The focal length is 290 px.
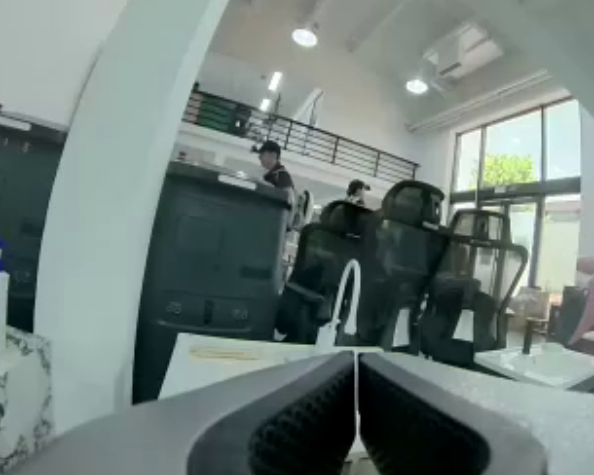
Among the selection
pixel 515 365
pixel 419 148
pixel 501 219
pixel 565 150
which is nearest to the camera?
pixel 515 365

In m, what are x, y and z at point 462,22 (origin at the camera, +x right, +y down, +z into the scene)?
(2.682, -3.649, 3.692)

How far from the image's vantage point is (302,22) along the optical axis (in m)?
4.978

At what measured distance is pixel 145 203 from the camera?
2.340 ft

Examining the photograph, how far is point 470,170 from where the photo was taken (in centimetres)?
569.2

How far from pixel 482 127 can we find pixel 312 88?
388.6 cm

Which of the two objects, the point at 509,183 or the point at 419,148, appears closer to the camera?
the point at 509,183

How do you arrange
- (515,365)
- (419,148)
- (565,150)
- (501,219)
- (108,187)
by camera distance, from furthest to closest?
(419,148) → (565,150) → (501,219) → (515,365) → (108,187)

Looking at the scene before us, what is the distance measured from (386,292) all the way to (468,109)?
594.0 cm

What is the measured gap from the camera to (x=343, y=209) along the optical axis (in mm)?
1455

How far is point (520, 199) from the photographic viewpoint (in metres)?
4.462

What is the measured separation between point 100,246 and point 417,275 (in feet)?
3.385

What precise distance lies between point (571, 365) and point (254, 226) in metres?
1.475

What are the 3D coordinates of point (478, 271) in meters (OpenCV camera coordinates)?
(0.864, 0.179, 1.249)

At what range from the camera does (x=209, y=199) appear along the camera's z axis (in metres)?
0.971

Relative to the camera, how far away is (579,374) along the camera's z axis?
2.591ft

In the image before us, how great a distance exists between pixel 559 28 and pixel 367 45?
4.692m

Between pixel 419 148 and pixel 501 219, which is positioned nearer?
pixel 501 219

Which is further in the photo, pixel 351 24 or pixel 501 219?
pixel 351 24

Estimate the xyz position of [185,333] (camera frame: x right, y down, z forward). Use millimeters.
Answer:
(-373, 321, 959)

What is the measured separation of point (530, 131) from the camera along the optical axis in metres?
4.302

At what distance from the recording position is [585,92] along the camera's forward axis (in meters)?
1.384

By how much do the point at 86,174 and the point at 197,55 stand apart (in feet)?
1.473
